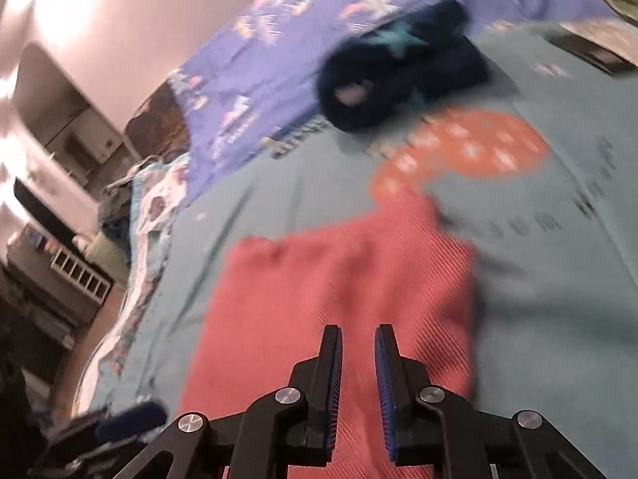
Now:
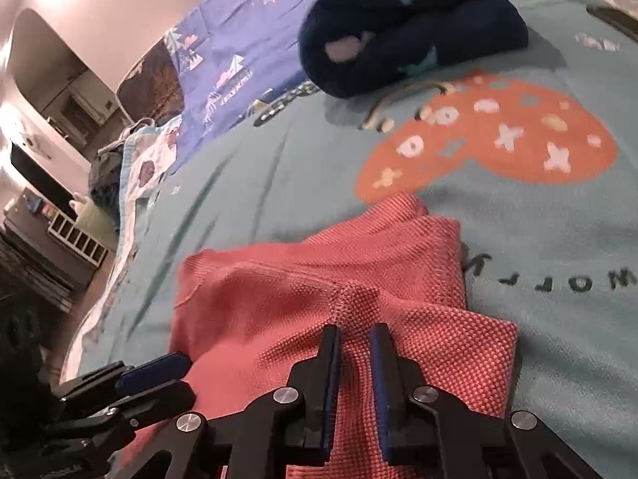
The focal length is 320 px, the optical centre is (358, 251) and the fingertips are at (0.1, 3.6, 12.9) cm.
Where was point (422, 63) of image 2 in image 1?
[408, 101]
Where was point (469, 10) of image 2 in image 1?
[444, 58]
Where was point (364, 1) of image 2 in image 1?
[363, 56]
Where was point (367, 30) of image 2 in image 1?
[366, 78]
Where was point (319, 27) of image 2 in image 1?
[331, 80]
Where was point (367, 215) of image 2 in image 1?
[379, 212]
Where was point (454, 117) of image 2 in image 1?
[434, 140]
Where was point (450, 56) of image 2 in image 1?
[430, 94]
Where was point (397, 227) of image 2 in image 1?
[405, 222]
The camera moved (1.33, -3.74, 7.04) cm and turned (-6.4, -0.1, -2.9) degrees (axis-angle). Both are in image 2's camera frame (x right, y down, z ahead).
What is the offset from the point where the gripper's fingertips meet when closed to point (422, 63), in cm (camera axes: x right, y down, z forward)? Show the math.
Match in image 1: (408, 101)
Lens distortion: too large to triangulate
Depth by eye: about 22.3 cm
Right of the camera: about 5.1 cm
Down from the camera: about -15.2 cm
Offset = (right, down, depth) - fingertips = (5.1, -15.2, 22.3) - (0.1, 3.6, 12.9) = (5.0, -18.8, 9.4) cm
Is that point where the fingertips would close? no
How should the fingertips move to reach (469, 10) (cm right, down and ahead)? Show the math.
Match in image 1: (444, 58)
Lens distortion: too large to triangulate
Depth by eye: about 19.5 cm
Right of the camera: about 9.1 cm
Down from the camera: about -19.7 cm
Offset = (right, down, depth) - fingertips = (9.1, -19.7, 19.5) - (0.1, 3.6, 12.9) = (9.0, -23.3, 6.6) cm
Is that point where the fingertips would close? no
